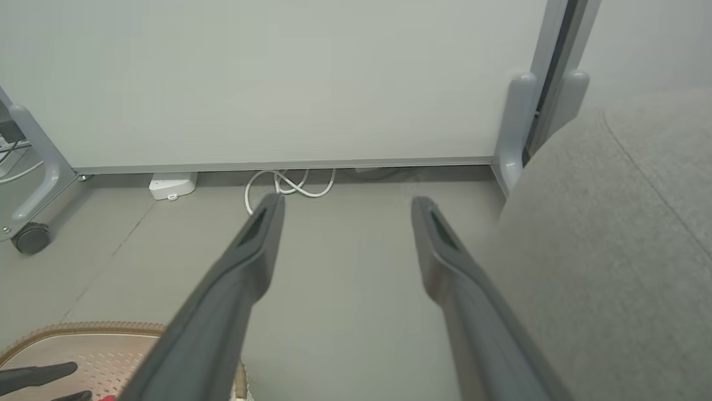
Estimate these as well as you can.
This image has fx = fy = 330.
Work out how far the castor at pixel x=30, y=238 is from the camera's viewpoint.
24.0in

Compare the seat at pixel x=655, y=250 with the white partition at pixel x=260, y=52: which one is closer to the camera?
The seat

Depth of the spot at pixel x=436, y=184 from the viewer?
27.2in

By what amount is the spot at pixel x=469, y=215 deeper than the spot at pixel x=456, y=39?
5.9in

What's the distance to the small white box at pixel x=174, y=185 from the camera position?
28.0in

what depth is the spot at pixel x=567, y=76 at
19.7in

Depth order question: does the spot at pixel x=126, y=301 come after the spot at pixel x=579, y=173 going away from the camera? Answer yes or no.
Yes

